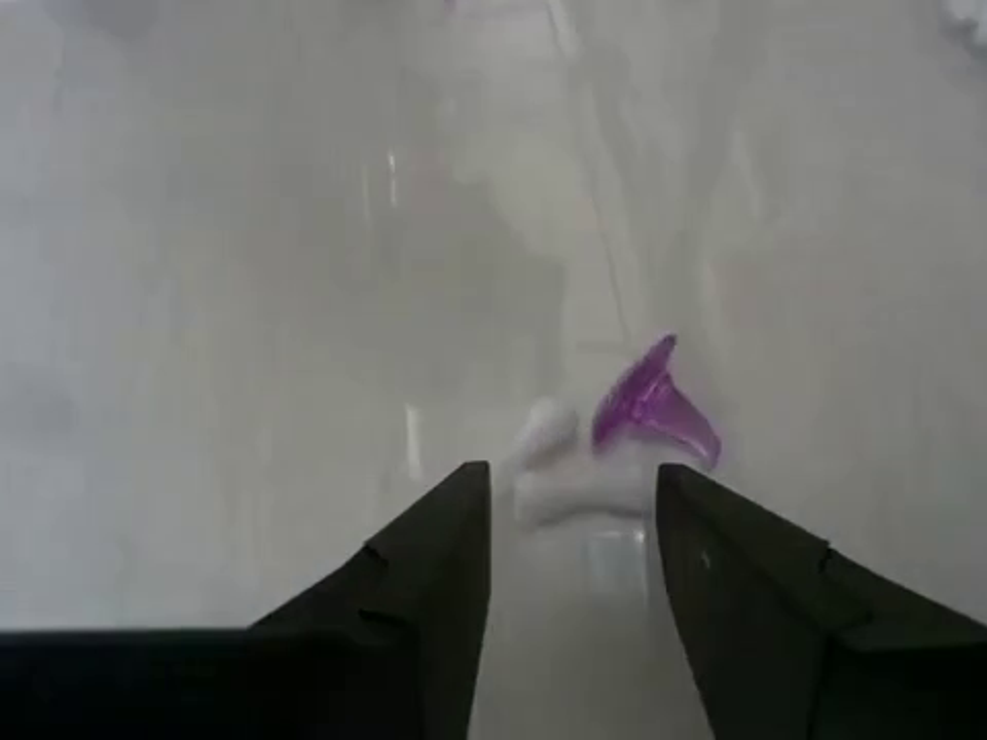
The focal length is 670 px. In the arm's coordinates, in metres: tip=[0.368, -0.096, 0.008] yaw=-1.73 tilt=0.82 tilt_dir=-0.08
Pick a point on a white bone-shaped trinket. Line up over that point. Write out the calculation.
White bone-shaped trinket: pixel (556, 488)
Spot straight below the gripper: (578, 508)
Offset right in the picture ≈ -0.004 m
Offset up in the picture ≈ 0.003 m
Picture right, in the arm's axes = (cos(yaw), sin(yaw)) = (cos(-1.73), sin(-1.73)) = (-0.159, -0.987)
Picture up, in the arm's axes = (-sin(yaw), cos(yaw)) = (0.987, -0.159)
Move = offset right · picture right + offset up · picture up = -0.004 · (-0.159, -0.987) + 0.003 · (0.987, -0.159) = (0.004, 0.003) m
Goal = tip + move = (0.368, -0.096) + (0.004, 0.003) = (0.372, -0.093) m
Length of the move = √(0.004² + 0.003²) = 0.005 m
Already lined up (within 0.02 m)? 0.005 < 0.02, so yes
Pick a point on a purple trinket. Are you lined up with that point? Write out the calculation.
Purple trinket: pixel (654, 403)
Spot straight below the gripper: (578, 508)
Offset right in the picture ≈ 0.015 m
Offset up in the picture ≈ 0.019 m
Picture right, in the arm's axes = (cos(yaw), sin(yaw)) = (cos(-1.73), sin(-1.73)) = (-0.159, -0.987)
Picture up, in the arm's axes = (-sin(yaw), cos(yaw)) = (0.987, -0.159)
Move = offset right · picture right + offset up · picture up = 0.015 · (-0.159, -0.987) + 0.019 · (0.987, -0.159) = (0.016, -0.018) m
Goal = tip + move = (0.368, -0.096) + (0.016, -0.018) = (0.384, -0.114) m
Length of the move = √(0.016² + (-0.018)²) = 0.024 m
Lined up (within 0.02 m)? 0.024 ≥ 0.02, so no
